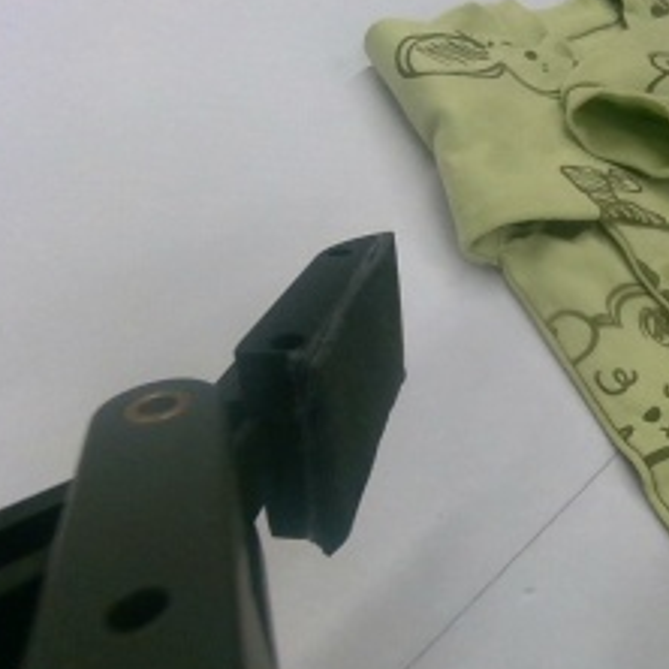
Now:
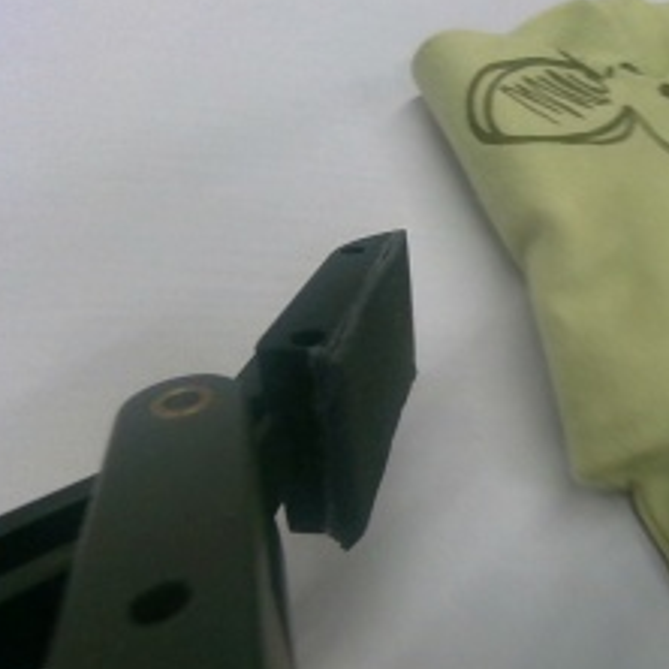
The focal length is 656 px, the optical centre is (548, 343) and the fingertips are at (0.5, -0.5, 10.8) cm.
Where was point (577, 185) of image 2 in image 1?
[460, 95]
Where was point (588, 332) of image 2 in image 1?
[466, 169]
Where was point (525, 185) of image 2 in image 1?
[430, 96]
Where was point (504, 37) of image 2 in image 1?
[421, 23]
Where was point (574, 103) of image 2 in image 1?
[463, 58]
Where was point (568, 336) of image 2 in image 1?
[454, 171]
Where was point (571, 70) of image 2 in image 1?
[463, 42]
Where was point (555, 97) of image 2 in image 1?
[451, 54]
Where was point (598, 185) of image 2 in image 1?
[473, 95]
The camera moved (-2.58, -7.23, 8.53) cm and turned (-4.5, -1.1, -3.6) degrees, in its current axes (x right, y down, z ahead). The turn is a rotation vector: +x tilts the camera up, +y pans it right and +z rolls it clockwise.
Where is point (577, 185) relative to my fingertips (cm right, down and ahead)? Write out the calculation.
In image 1: (460, 95)
Lens distortion: small
With the camera's turn undone = (460, 95) rotated by (4.5, 1.1, 3.6) degrees = (488, 30)
Disparity in y = 30 - 185 = -155 px
Pixels from centre = 30 - 343 = -313 px
Depth = (focal length * move down - pixels from centre * move ahead) / disparity = (656 * (-7.23) - (-313) * 8.53) / (-155) = (-4742.88 - (-2669.89)) / (-155) = -2072.99 / (-155) = 13.4 cm
Right of the camera = (x - centre x) * depth / focal length = (577 - 548) * 13.4 / 656 = 0.6 cm
Down from the camera = (y - centre y) * depth / focal length = (185 - 343) * 13.4 / 656 = -3.2 cm
Offset = (right, down, depth) - fingertips = (0.6, -3.2, 13.4) - (0.5, -0.5, 10.8) = (0.1, -2.7, 2.6) cm
If I closed now, would that point be between the fingertips? no
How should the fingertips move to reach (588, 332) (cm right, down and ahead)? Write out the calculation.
In image 1: (466, 169)
Lens distortion: small
With the camera's turn undone = (466, 169) rotated by (4.5, 1.1, 3.6) degrees = (490, 108)
Disparity in y = 108 - 332 = -224 px
Pixels from centre = 108 - 343 = -235 px
Depth = (focal length * move down - pixels from centre * move ahead) / disparity = (656 * (-7.23) - (-235) * 8.53) / (-224) = (-4742.88 - (-2004.55)) / (-224) = -2738.33 / (-224) = 12.2 cm
Right of the camera = (x - centre x) * depth / focal length = (588 - 548) * 12.2 / 656 = 0.7 cm
Down from the camera = (y - centre y) * depth / focal length = (332 - 343) * 12.2 / 656 = -0.2 cm
Offset = (right, down, depth) - fingertips = (0.7, -0.2, 12.2) - (0.5, -0.5, 10.8) = (0.2, 0.3, 1.4) cm
If I closed now, would that point be between the fingertips? maybe
